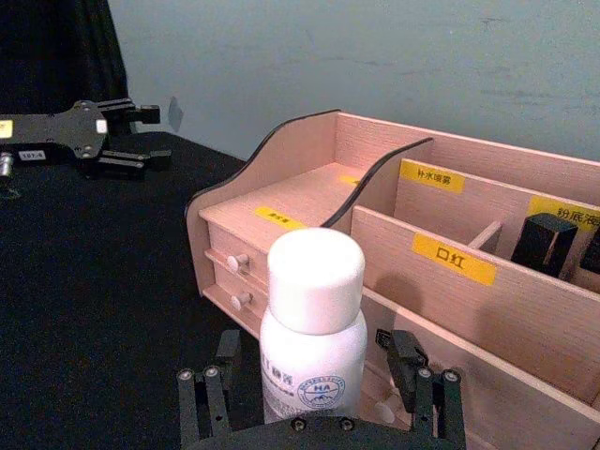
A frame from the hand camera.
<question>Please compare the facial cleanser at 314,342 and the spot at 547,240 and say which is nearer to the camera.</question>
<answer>facial cleanser at 314,342</answer>
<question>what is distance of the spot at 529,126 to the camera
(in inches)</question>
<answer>13.4</answer>
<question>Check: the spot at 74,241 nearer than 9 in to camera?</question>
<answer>No.</answer>
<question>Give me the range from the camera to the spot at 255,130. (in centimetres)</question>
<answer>62.3</answer>
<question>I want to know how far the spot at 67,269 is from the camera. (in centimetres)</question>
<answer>36.9</answer>
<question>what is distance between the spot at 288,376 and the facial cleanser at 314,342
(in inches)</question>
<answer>0.7</answer>
